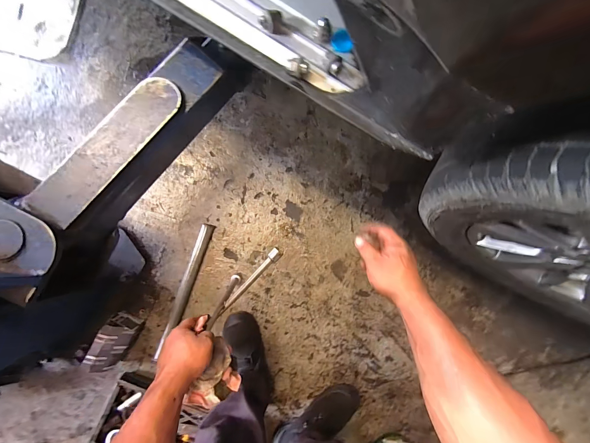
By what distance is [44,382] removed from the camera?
0.818 m

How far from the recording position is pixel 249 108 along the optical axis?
0.924 metres

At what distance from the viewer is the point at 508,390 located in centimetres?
30.8

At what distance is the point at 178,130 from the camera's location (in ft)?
1.730

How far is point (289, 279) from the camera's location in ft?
2.993

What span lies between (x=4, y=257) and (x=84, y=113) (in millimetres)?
616

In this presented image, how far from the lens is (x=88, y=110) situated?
859 mm

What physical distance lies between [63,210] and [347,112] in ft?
1.531

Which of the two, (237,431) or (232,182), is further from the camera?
(232,182)

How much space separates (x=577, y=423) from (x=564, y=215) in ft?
3.631

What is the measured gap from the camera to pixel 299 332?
35.88 inches

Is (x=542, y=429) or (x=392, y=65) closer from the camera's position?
(x=542, y=429)

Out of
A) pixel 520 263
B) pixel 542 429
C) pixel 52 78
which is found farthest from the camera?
pixel 52 78

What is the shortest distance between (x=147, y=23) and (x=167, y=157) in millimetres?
609

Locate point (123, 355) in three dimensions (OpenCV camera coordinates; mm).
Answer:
(-492, 382, 823)

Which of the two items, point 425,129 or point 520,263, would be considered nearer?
point 425,129

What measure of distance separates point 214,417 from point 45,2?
1.219 m

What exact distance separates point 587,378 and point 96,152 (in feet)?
5.278

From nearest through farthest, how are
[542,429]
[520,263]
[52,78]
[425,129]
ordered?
1. [542,429]
2. [425,129]
3. [520,263]
4. [52,78]

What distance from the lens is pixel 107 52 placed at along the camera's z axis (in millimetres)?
861

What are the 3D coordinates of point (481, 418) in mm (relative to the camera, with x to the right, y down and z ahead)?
(192, 203, 296)

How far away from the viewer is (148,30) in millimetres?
879

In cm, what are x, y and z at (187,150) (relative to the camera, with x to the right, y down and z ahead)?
(-33.2, -21.9, 89.2)
